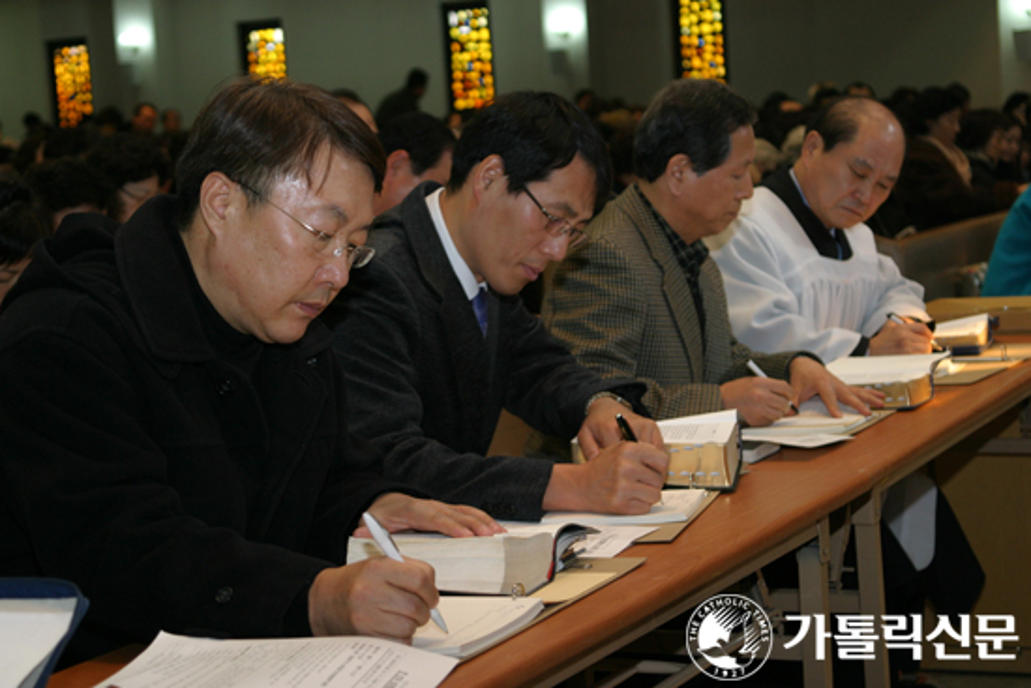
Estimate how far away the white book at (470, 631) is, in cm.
139.0
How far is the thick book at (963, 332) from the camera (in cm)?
360.4
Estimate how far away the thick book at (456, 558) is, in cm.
154.0
